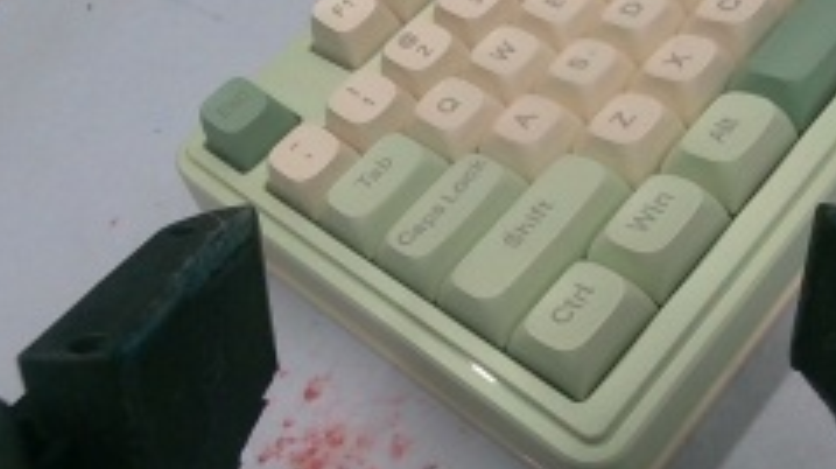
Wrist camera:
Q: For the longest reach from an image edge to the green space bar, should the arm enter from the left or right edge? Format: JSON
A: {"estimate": "left"}
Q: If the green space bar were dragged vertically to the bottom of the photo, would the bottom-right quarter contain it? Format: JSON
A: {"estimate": "yes"}
